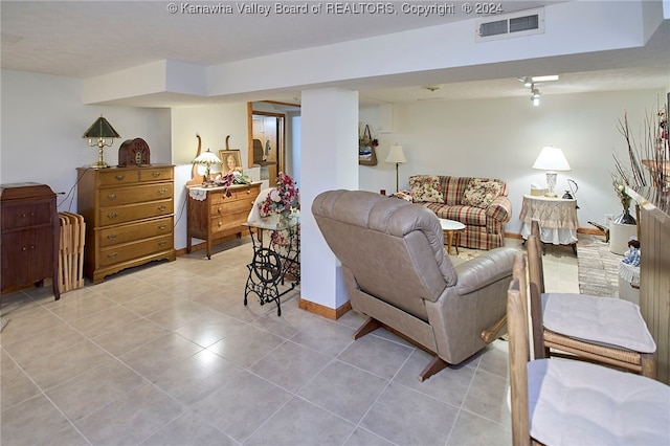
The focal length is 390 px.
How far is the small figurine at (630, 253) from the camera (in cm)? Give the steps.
Edges: (633, 239), (633, 266)
Actual size ≈ 19.0 cm
Size in the image = 266 − 239 = 27 px
Distance = focal length × actual size ÷ size in the image = 390 × 19.0 ÷ 27 = 274.4 cm
